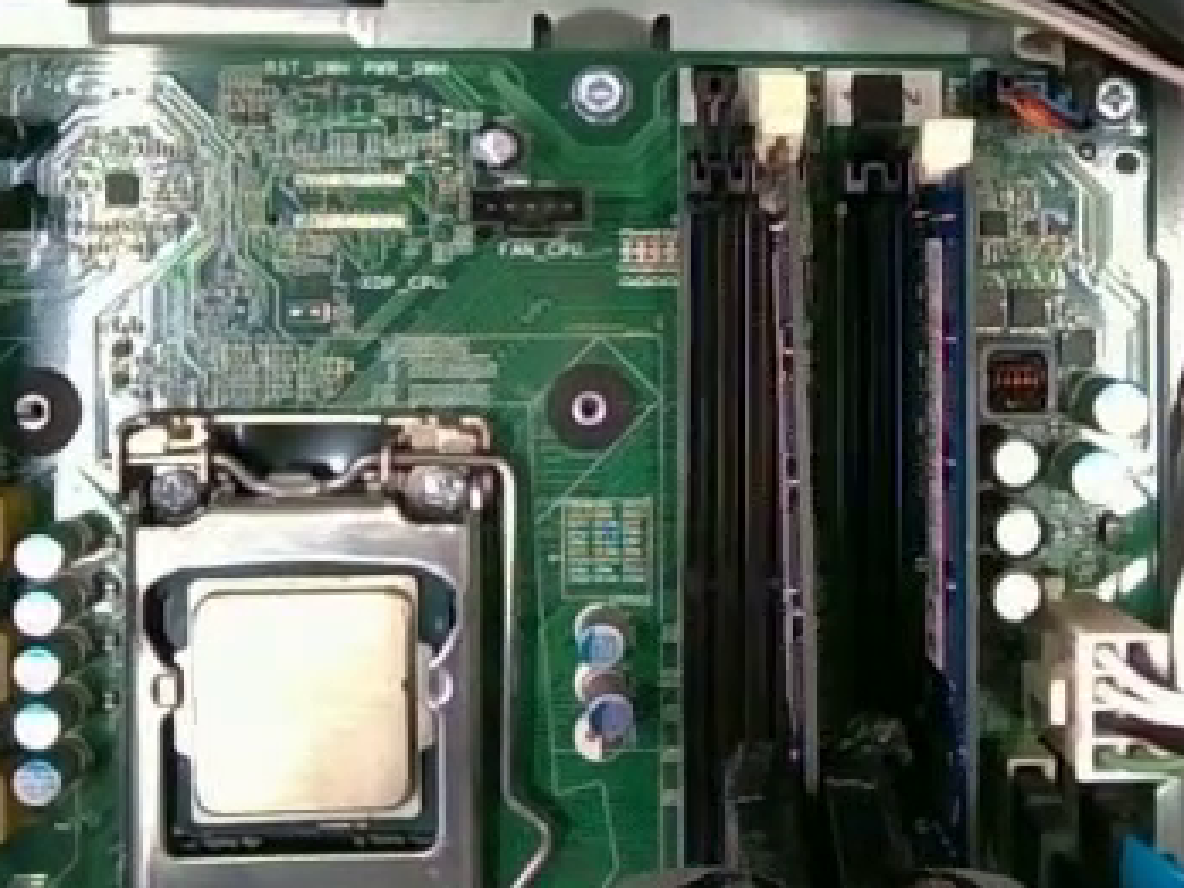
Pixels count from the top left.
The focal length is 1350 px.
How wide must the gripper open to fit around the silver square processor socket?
1.2 inches
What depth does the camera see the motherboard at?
7.1 inches
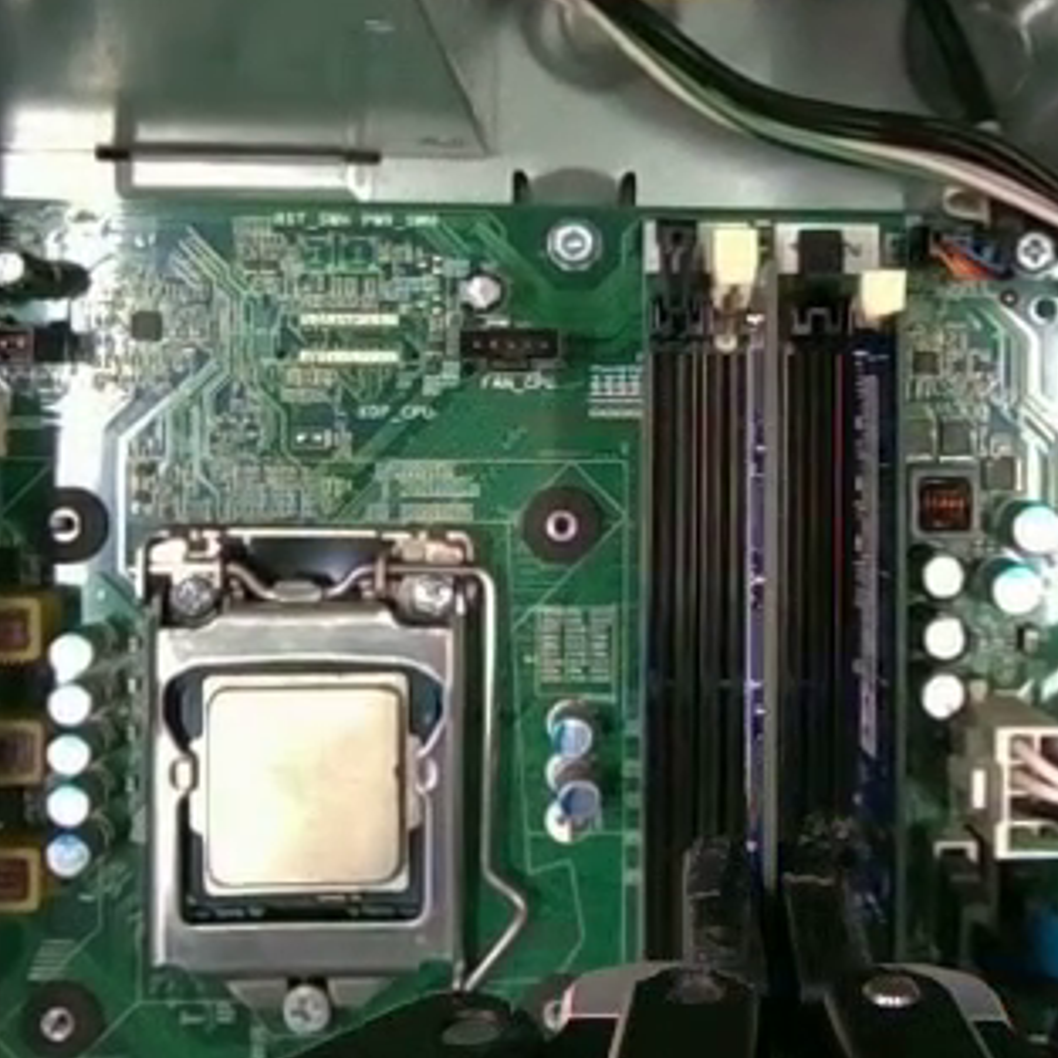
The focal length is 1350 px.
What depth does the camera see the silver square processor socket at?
7.8 inches
